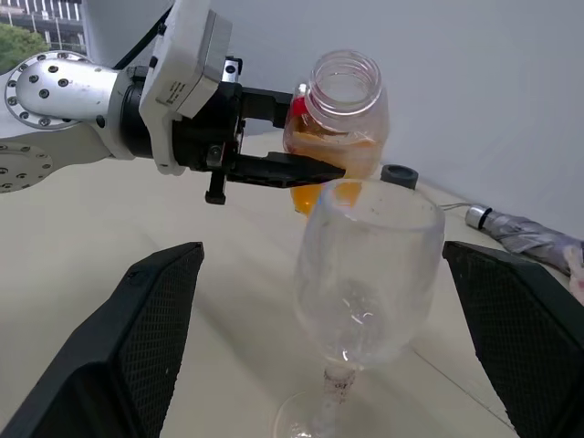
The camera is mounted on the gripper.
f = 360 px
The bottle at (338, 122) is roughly 0.064 m across.
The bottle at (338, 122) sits 0.216 m from the camera.
